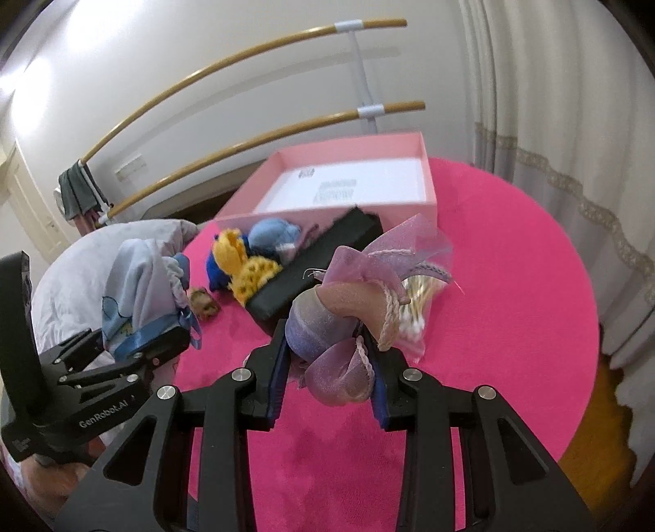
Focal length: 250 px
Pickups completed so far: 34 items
1. does the spot at pixel x=310, y=474 exceed 8 inches in distance from the camera
(yes/no)
No
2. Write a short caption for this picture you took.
Gripper holding a purple pouch over a pink table
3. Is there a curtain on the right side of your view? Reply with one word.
Yes
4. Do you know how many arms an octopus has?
An octopus has eight arms.
5. In this image, is the point near x=204, y=304 over 4 inches away from the camera? (yes/no)
Yes
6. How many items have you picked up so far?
34 items
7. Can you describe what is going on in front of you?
My black gripper is holding a sheer purple pouch with a pale cord over a round, bright pink table. On the table are an open pink box, a long black case and some small colourful soft items. Wooden rails run along the white wall behind, and a pale curtain hangs on the right.
